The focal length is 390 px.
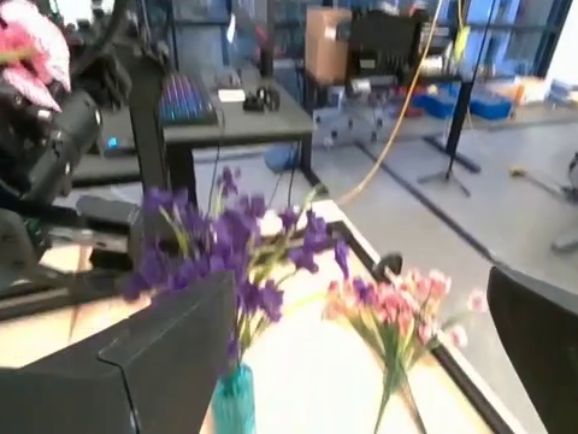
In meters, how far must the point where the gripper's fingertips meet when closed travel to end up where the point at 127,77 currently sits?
0.320

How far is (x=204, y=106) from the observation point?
43.47 inches

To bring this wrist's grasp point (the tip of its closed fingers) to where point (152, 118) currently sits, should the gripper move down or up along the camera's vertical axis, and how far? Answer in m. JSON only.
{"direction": "up", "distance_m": 0.164}

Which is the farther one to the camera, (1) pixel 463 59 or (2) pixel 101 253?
(1) pixel 463 59

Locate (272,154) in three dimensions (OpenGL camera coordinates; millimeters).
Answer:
(-121, 499, -3175)

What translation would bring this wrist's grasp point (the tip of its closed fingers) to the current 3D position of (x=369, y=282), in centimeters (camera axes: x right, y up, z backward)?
(13.6, -11.0, -64.4)

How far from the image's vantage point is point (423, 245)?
231.6 centimetres

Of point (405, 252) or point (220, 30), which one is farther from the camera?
point (220, 30)

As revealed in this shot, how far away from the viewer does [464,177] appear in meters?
3.093

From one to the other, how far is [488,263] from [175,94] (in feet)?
6.264

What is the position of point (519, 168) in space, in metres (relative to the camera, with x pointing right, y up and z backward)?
(2.047, 0.434, -3.258)

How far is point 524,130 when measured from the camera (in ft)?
13.367

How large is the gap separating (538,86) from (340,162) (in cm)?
334.8

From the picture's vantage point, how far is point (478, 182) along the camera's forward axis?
9.903 feet

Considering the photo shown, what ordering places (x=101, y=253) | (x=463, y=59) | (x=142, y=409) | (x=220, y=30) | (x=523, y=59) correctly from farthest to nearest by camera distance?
(x=523, y=59) → (x=220, y=30) → (x=463, y=59) → (x=101, y=253) → (x=142, y=409)

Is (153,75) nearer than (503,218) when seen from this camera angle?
Yes

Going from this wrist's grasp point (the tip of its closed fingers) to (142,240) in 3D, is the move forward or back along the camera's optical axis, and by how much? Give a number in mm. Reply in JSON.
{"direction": "forward", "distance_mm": 147}

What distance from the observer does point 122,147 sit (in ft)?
3.592

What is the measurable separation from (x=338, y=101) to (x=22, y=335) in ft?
11.453

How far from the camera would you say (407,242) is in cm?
233.7

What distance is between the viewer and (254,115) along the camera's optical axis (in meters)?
1.163

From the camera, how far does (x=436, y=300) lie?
68.2cm

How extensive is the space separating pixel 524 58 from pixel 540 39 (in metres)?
0.295

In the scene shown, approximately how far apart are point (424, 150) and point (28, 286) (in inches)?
133.16

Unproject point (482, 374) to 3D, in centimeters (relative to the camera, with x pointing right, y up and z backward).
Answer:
(82.3, -67.1, -157.7)

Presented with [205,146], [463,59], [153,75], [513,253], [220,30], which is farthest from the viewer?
[220,30]

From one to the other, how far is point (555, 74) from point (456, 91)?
1.890m
